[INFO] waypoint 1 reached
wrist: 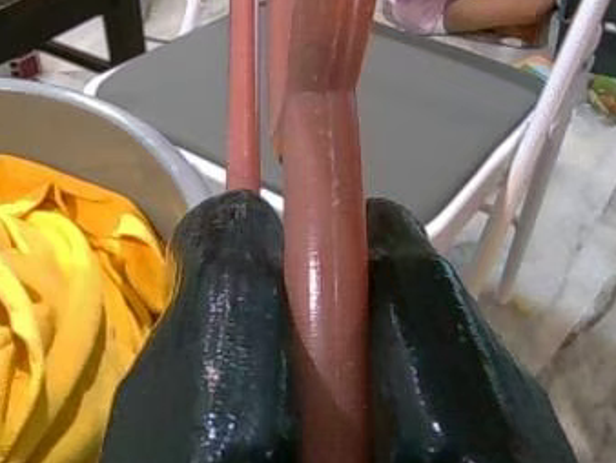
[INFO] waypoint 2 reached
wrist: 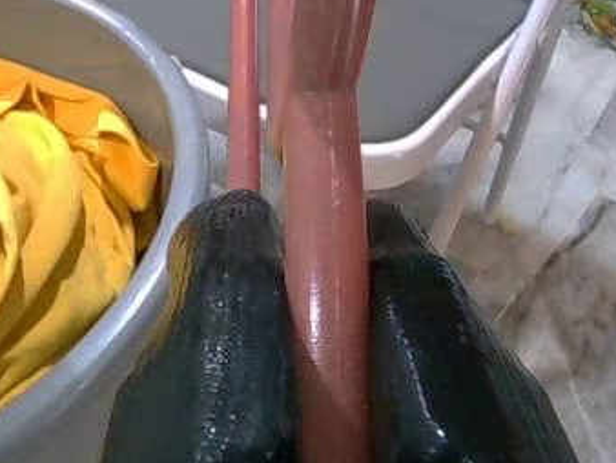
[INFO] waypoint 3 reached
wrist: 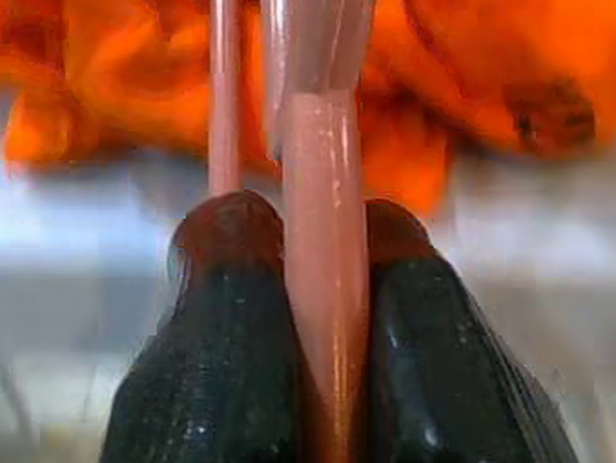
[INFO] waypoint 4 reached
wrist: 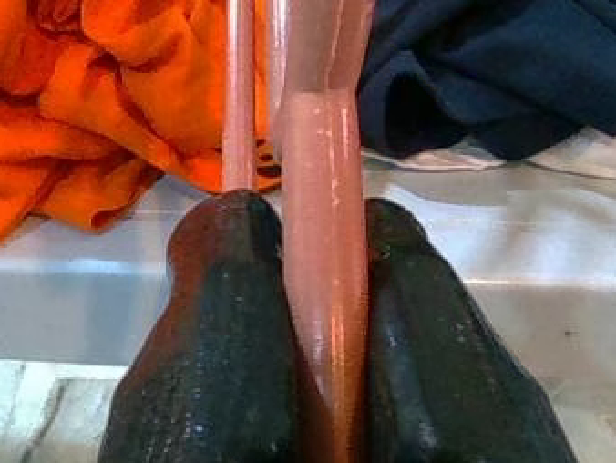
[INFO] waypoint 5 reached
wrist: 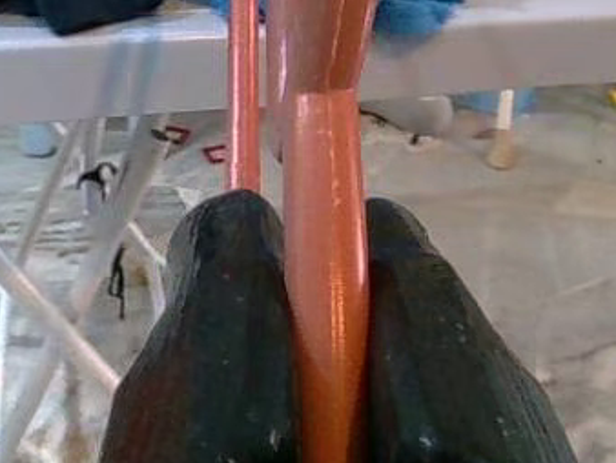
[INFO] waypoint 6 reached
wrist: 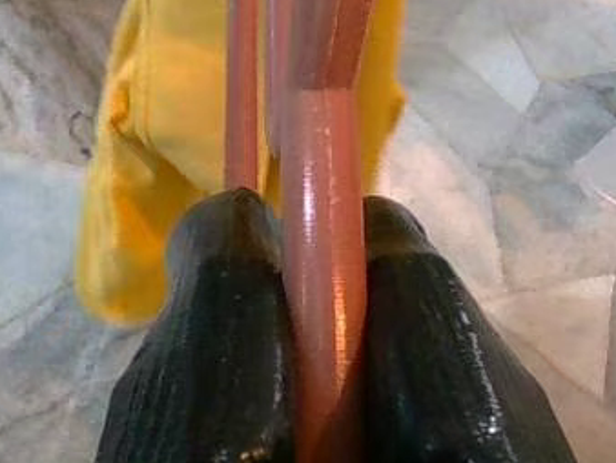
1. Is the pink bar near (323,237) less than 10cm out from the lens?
Yep.
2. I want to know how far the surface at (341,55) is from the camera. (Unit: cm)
7.2
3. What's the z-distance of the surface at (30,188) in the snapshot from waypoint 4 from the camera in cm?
23.1
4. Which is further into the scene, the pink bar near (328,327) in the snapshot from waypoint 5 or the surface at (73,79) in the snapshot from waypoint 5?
surface at (73,79) in the snapshot from waypoint 5
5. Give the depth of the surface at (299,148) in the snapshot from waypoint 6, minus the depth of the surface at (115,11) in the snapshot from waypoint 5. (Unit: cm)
-29.5
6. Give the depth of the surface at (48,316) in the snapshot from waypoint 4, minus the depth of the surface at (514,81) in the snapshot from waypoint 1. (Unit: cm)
-57.0
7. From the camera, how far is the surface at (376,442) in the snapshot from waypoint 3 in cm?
6.5
